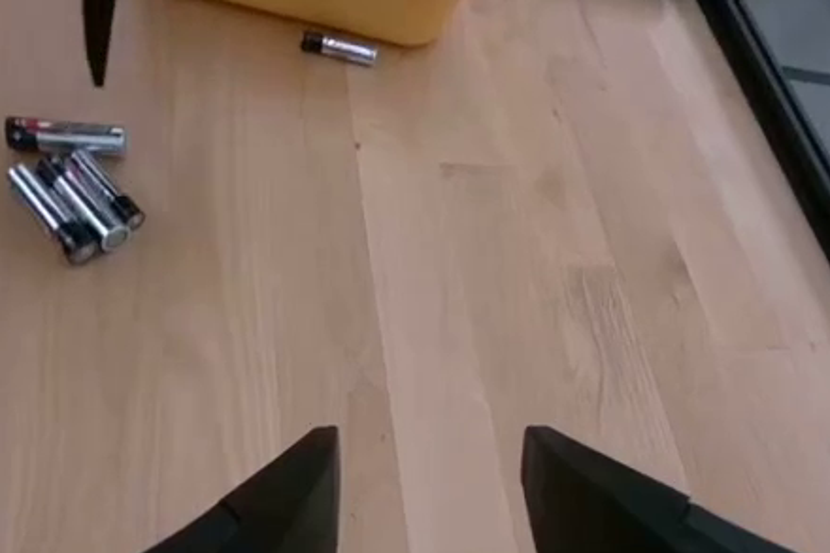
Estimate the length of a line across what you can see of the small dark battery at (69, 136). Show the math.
Physical span: about 5.0 cm
Endpoints: (6, 133), (124, 140)
Span in the image = sqrt((124 - 6)^2 + (140 - 133)^2) = 118 px
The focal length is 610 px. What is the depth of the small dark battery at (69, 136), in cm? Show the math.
Distance = focal length * physical span / span in the image = 610 * 5.0 / 118 = 25.8 cm
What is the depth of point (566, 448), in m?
0.094
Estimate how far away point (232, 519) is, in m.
0.070
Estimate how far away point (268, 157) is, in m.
0.310
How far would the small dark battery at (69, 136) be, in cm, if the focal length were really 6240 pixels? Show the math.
Distance = focal length * physical span / span in the image = 6240 * 5.0 / 118 = 264.4 cm
